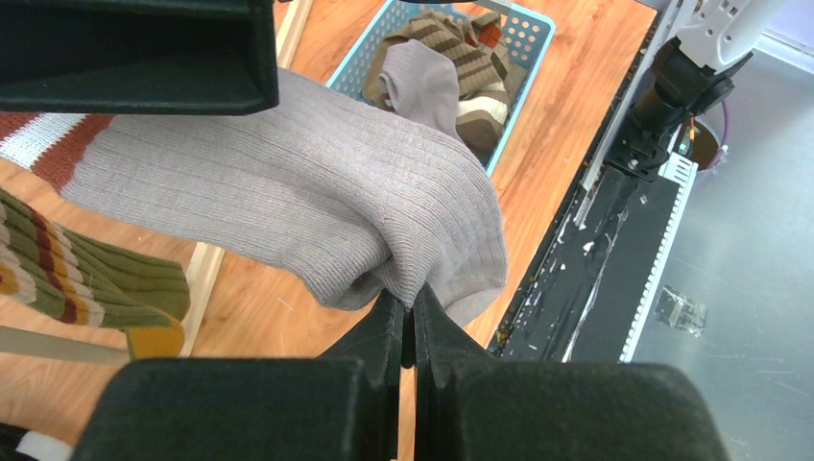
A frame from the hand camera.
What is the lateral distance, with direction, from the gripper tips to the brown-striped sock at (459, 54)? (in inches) Probably 1.9 inches to the right.
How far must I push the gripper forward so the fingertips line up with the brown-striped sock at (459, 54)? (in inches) Estimated 16.2 inches.
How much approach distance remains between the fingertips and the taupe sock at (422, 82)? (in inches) I'd say 14.3 inches.
